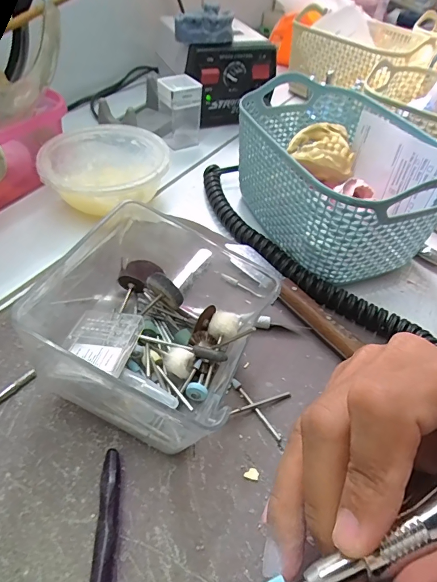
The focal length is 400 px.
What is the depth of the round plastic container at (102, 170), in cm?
33.2
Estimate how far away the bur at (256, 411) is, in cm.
22.2
